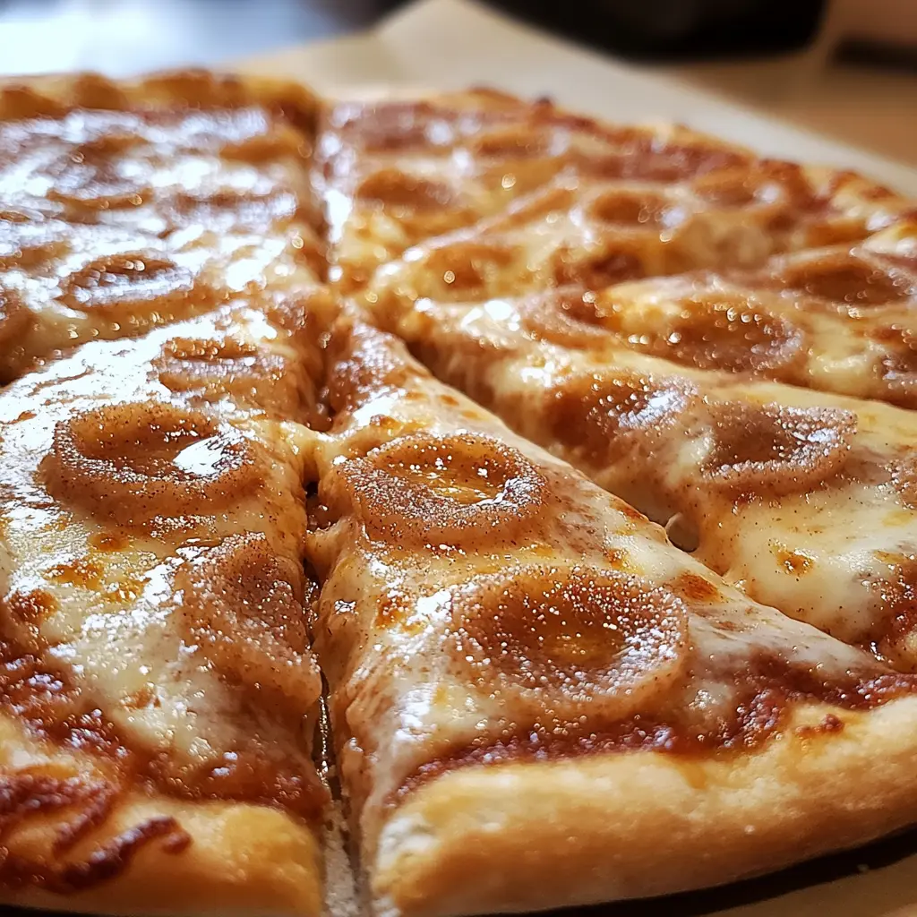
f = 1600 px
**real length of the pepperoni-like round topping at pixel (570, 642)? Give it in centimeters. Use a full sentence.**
The physical length of the pepperoni-like round topping at pixel (570, 642) comes to roughly 3.9 centimeters.

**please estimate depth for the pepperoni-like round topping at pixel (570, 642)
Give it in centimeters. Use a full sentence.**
Looking through the camera, the pepperoni-like round topping at pixel (570, 642) is about 26.6 centimeters away.

